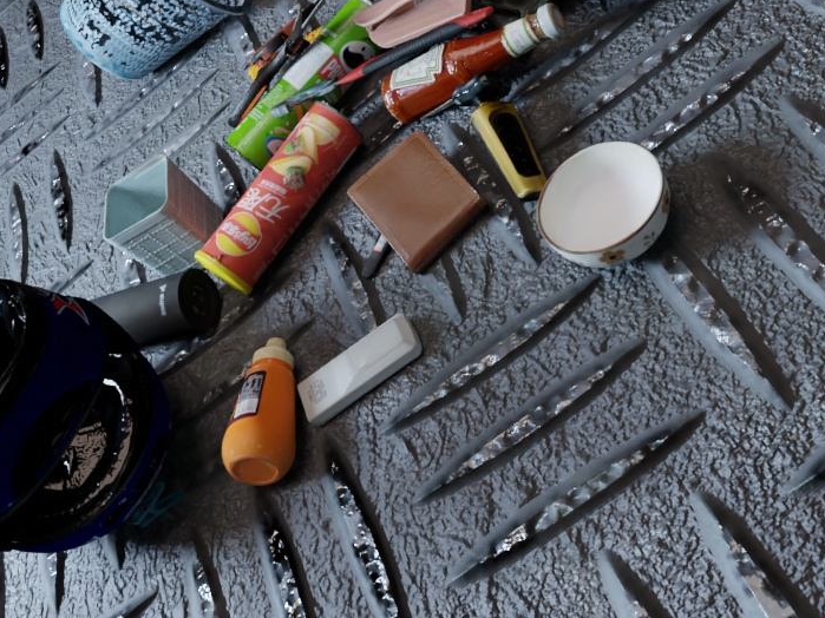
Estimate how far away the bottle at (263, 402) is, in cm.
101.4
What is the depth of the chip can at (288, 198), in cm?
116.7
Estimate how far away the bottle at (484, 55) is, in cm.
111.8
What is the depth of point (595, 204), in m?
0.89
